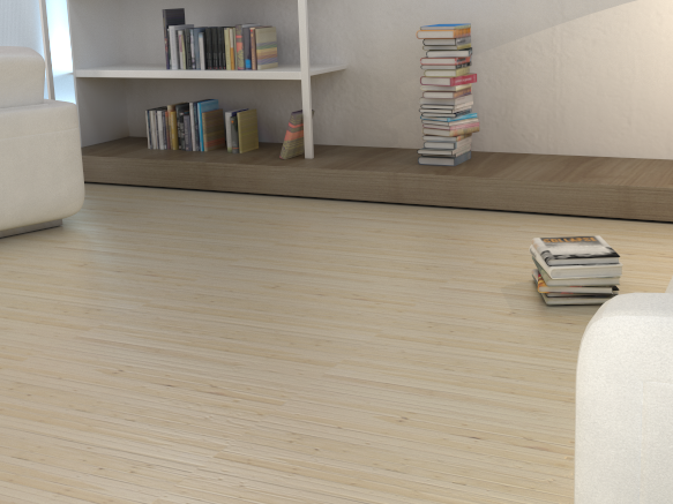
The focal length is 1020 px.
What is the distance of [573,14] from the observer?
5120 mm

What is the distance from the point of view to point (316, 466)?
237 cm

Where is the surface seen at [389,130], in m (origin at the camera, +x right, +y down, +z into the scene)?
(0.30, -0.68, 5.74)

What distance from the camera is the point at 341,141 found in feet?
19.4

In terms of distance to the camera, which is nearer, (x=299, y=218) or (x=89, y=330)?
(x=89, y=330)

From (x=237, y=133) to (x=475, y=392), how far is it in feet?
10.9

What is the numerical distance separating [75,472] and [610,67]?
3.65m

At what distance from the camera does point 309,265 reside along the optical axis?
13.2ft

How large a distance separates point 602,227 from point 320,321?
1.65 m

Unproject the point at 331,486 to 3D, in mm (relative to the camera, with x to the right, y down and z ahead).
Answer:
(-10, 515, 2274)

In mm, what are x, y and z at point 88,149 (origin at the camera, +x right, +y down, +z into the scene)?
(-1479, -614, 6118)

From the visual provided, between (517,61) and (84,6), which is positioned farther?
(84,6)

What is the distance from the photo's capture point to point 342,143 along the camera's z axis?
19.4 ft

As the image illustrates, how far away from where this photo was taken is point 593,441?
1.66 m

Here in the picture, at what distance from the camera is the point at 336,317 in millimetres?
3397

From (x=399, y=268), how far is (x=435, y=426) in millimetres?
1445

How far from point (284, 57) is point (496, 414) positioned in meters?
3.74

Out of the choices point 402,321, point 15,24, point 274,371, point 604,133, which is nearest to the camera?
point 274,371

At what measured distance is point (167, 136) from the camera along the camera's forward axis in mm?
5991

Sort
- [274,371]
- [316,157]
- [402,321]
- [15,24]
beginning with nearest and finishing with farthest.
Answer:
[274,371]
[402,321]
[316,157]
[15,24]

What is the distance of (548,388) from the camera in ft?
9.03

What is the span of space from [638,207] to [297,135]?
1.90 meters

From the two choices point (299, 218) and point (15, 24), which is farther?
point (15, 24)
